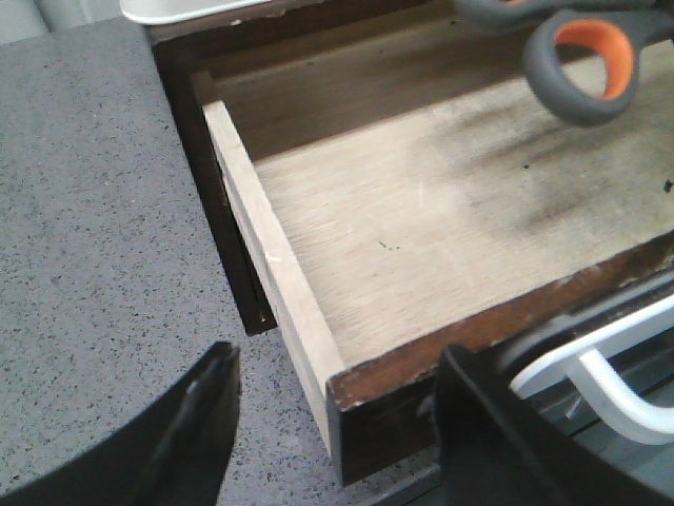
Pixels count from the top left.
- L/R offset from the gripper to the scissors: Right 9.0 centimeters
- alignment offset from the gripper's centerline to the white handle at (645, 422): Right 8.7 centimeters / down 3.0 centimeters
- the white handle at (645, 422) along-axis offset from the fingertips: 2.1 centimeters
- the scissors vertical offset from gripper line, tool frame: Up 7.4 centimeters
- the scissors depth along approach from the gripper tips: 8.2 centimeters
